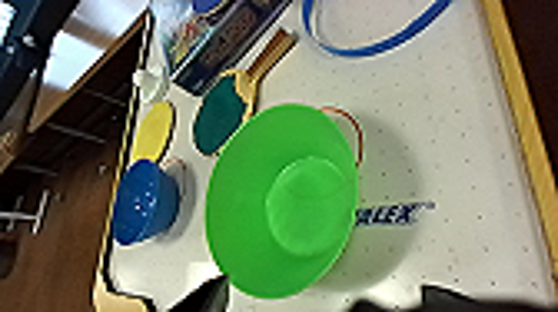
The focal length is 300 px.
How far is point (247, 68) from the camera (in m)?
0.526
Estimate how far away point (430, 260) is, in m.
0.270
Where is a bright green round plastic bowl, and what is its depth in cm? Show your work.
Location: (283, 187)
Opposite edges: (207, 200), (357, 200)
Size in the image = 357 - 207 = 150 px
Actual size ≈ 18.6 cm
Distance from the camera = focal length * actual size / size in the image = 300 * 18.6 / 150 = 37.2 cm
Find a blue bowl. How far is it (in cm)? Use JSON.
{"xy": [147, 224], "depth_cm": 48.1}
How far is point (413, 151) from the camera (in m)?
0.304
